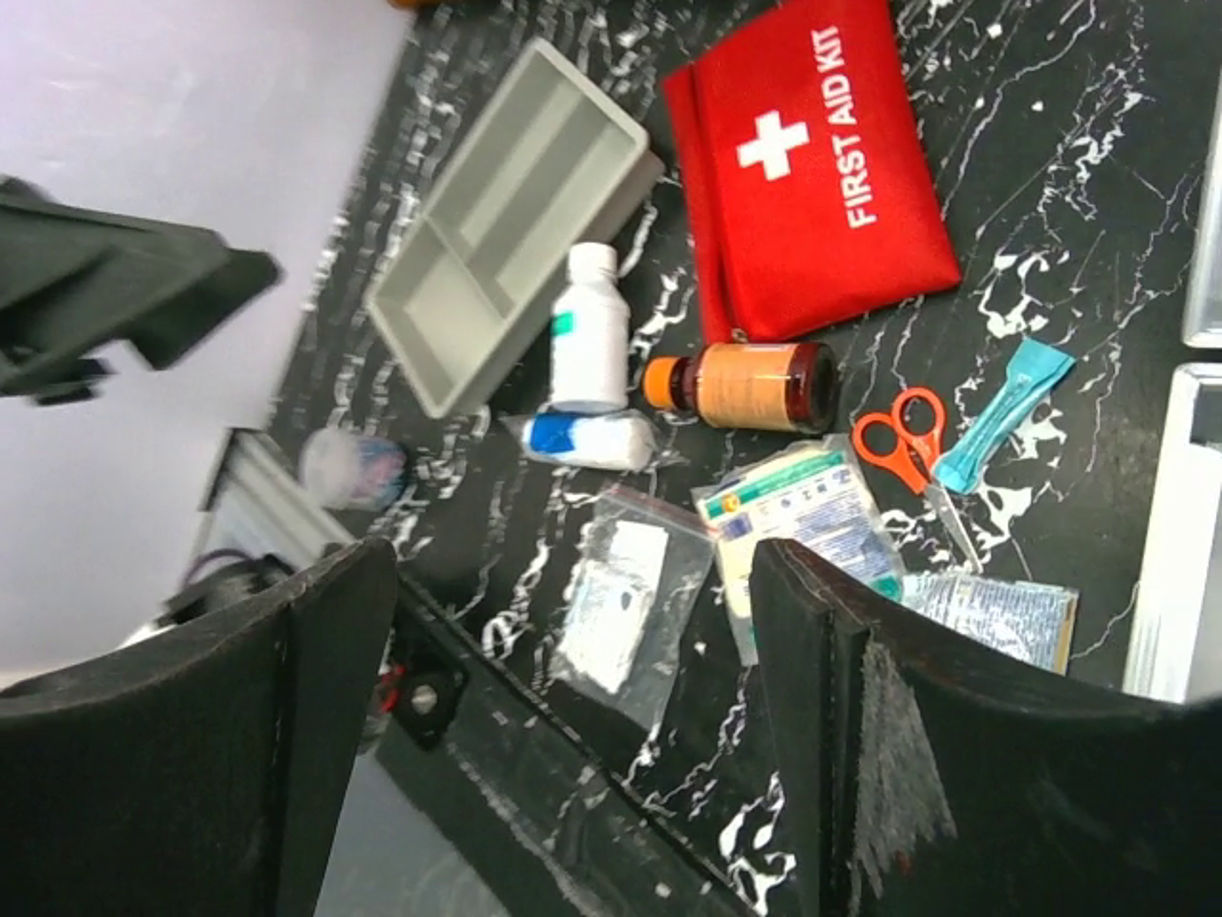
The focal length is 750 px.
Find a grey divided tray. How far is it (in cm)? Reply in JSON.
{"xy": [554, 167], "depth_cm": 51.0}
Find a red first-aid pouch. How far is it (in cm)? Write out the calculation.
Position in the image: (812, 205)
Edges: (687, 197), (917, 135)
Size in pixels = √((917 − 687)² + (197 − 135)²) = 238 px
True size ≈ 12.9 cm
Depth = focal length × true size / size in pixels = 750 × 12.9 / 238 = 40.7 cm
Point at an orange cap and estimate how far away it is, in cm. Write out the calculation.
Position in the image: (655, 383)
Edges: (657, 407), (663, 357)
Size in pixels = √((663 − 657)² + (407 − 357)²) = 50 px
True size ≈ 2.7 cm
Depth = focal length × true size / size in pixels = 750 × 2.7 / 50 = 40.5 cm
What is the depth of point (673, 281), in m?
0.458
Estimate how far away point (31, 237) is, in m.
0.247
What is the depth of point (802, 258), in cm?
38.1
